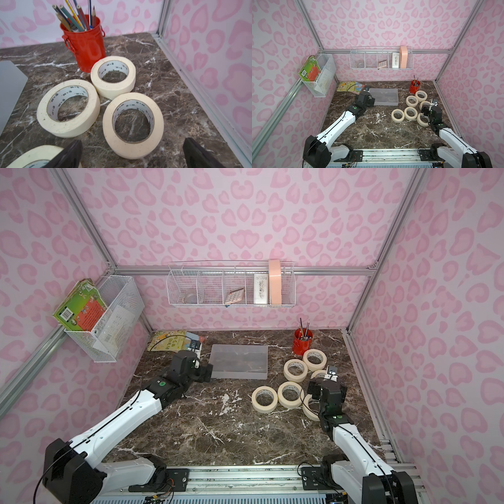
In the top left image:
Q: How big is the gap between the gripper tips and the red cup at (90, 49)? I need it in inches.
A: approximately 9.3 inches
